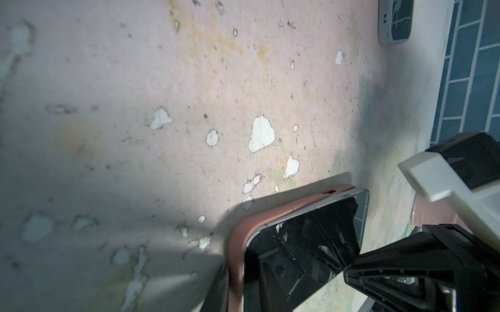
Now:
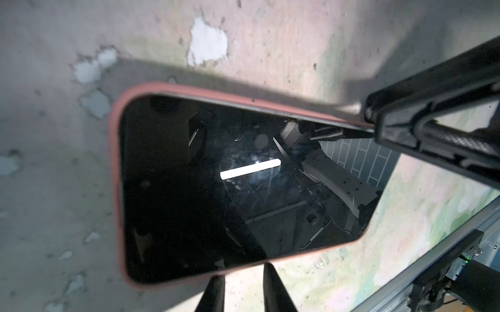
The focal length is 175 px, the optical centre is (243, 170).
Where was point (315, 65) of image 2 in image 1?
[329, 170]
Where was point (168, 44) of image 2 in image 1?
[278, 170]
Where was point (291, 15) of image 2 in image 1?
[321, 149]
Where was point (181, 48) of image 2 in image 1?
[282, 171]
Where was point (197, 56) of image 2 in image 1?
[287, 174]
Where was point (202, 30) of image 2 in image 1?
[290, 161]
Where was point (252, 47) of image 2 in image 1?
[307, 166]
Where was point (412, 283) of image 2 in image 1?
[372, 308]
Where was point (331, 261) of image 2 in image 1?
[331, 294]
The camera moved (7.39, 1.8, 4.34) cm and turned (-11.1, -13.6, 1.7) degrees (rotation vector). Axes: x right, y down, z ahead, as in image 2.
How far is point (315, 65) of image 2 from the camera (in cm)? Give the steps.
In image 1: (329, 170)
Lens distortion: small, but non-square pixels can throw off triangulation
Estimated depth ≈ 8.5 cm
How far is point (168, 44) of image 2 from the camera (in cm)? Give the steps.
In image 1: (278, 170)
Lens distortion: small, but non-square pixels can throw off triangulation
Estimated depth ≈ 5.9 cm
